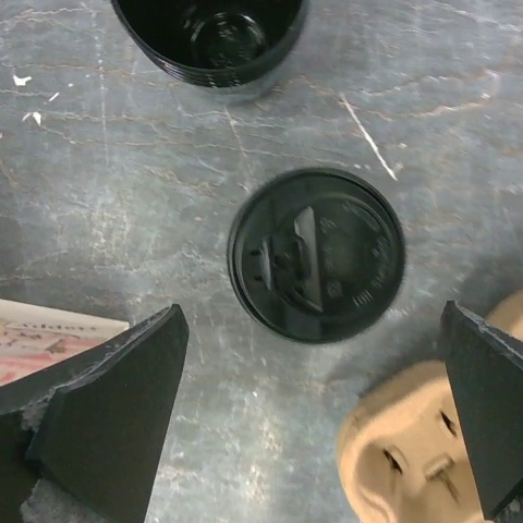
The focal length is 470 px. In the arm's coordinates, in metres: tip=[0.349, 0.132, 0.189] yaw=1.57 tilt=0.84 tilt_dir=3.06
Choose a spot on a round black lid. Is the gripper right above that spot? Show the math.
Round black lid: pixel (315, 244)
Spot straight below the gripper: (300, 289)
Offset right in the image: about 0.007 m
Offset up in the image: about 0.021 m
Image right, in the arm's axes = (cos(yaw), sin(yaw)) = (cos(1.57), sin(1.57)) = (0.001, 1.000)
Image up, in the arm's axes = (-sin(yaw), cos(yaw)) = (-1.000, 0.001)
Move = offset right * image right + offset up * image up = 0.007 * (0.001, 1.000) + 0.021 * (-1.000, 0.001) = (-0.021, 0.007) m
Goal = tip + move = (0.349, 0.132) + (-0.021, 0.007) = (0.328, 0.139) m
Distance to move = sqrt((-0.021)^2 + 0.007^2) = 0.022 m
Lined up (within 0.02 m)? 0.022 >= 0.02, so no
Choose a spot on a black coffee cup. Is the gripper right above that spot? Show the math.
Black coffee cup: pixel (219, 43)
Spot straight below the gripper: (300, 289)
Offset right in the image: about -0.046 m
Offset up in the image: about 0.146 m
Image right, in the arm's axes = (cos(yaw), sin(yaw)) = (cos(1.57), sin(1.57)) = (0.001, 1.000)
Image up, in the arm's axes = (-sin(yaw), cos(yaw)) = (-1.000, 0.001)
Move = offset right * image right + offset up * image up = -0.046 * (0.001, 1.000) + 0.146 * (-1.000, 0.001) = (-0.146, -0.046) m
Goal = tip + move = (0.349, 0.132) + (-0.146, -0.046) = (0.203, 0.086) m
Distance to move = sqrt((-0.146)^2 + (-0.046)^2) = 0.153 m
Lined up (within 0.02 m)? 0.153 >= 0.02, so no
